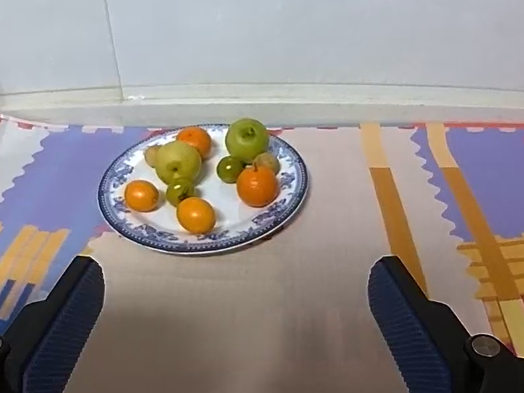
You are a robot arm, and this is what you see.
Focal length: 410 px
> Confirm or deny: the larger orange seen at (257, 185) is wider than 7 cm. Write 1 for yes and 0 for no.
0
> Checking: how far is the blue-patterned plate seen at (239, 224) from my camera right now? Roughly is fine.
approx. 37 cm
